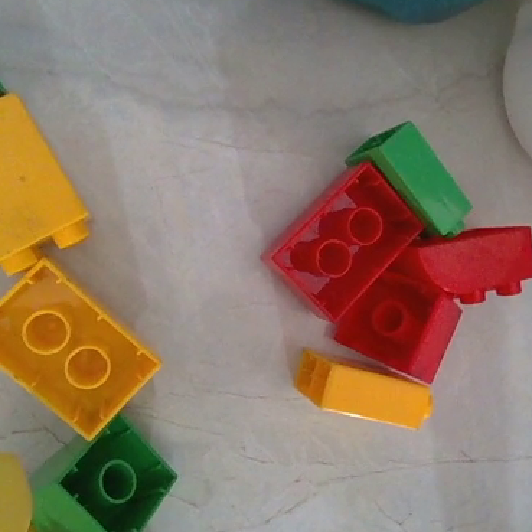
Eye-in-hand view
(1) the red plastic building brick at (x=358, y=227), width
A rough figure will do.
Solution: 3 cm
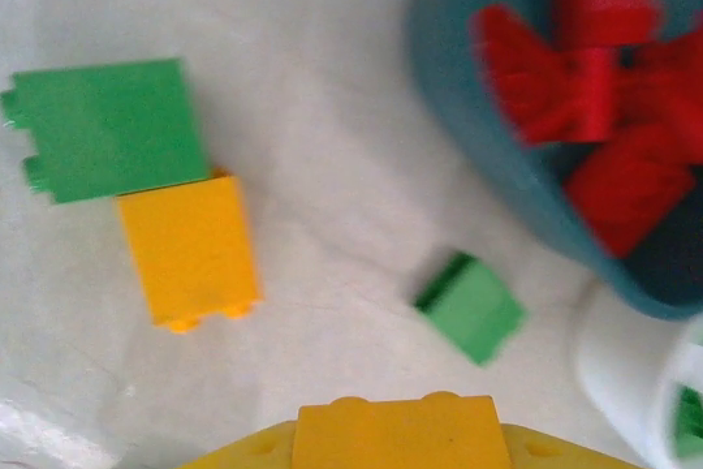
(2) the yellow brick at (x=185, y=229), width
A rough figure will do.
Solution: 3 cm
